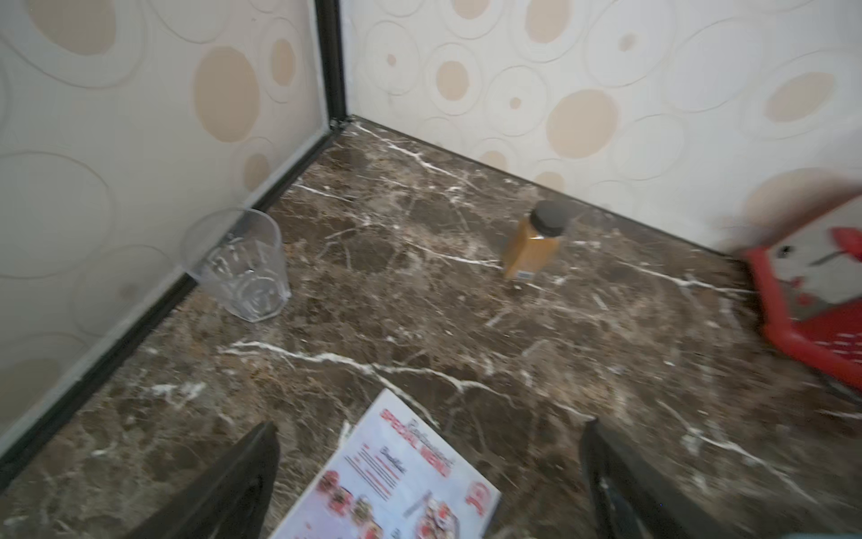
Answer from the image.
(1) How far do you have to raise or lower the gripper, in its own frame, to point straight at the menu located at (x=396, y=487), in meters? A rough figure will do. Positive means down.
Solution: 0.20
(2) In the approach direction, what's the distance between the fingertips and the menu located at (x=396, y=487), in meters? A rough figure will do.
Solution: 0.10
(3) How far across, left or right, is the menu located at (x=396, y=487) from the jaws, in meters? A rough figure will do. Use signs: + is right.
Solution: -0.03
